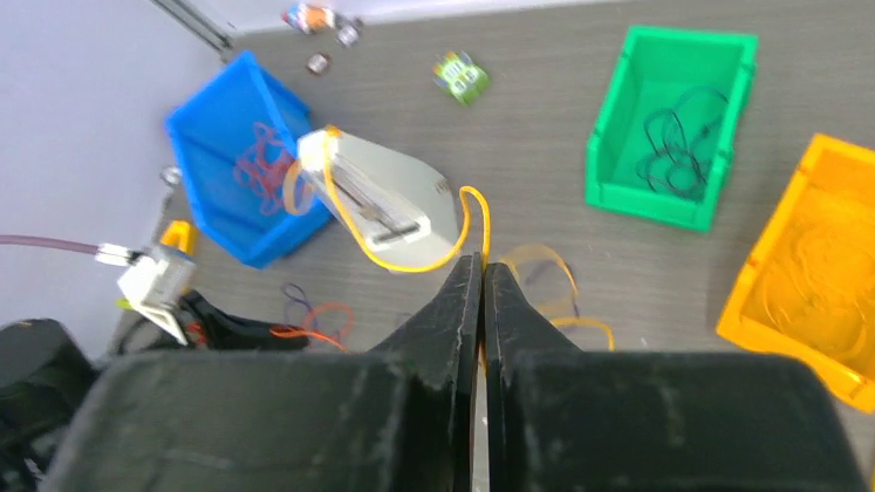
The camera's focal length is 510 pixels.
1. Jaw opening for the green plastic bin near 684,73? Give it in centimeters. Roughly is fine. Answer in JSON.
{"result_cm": 12}
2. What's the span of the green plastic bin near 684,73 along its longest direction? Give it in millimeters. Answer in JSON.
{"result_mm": 185}
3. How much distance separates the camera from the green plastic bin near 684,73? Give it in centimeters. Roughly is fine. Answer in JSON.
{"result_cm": 53}
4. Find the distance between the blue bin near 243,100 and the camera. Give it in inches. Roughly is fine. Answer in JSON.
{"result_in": 27}
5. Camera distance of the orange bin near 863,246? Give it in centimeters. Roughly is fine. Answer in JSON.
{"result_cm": 43}
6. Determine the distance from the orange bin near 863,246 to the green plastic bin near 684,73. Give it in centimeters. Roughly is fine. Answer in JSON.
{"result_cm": 23}
